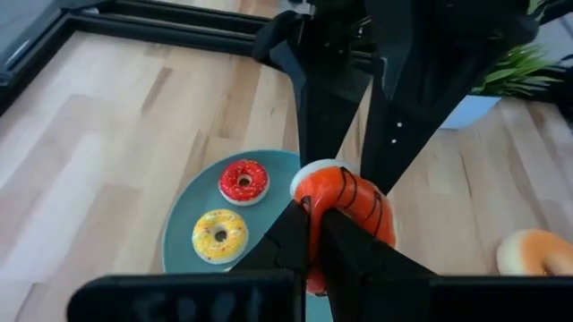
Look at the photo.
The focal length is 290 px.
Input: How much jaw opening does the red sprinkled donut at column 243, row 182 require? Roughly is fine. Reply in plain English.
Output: 0.05 m wide.
